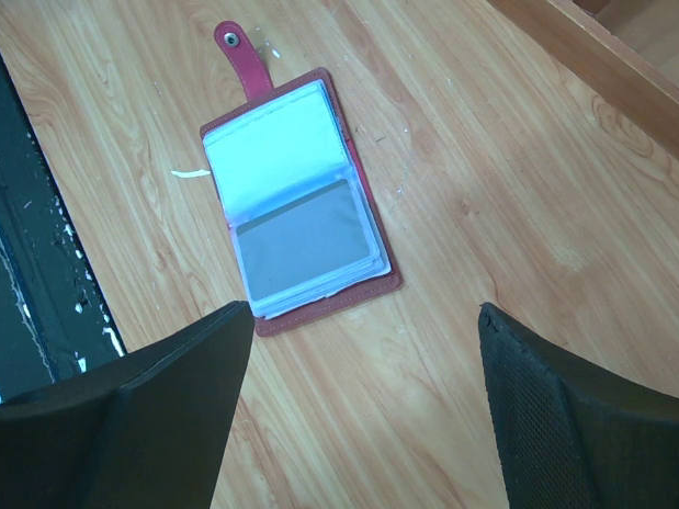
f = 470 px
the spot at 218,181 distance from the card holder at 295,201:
6.2 cm
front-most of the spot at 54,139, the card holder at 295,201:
the card holder at 295,201
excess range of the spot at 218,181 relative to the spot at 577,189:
7.4 cm
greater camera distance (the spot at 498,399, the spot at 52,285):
the spot at 52,285
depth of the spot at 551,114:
26.9 cm
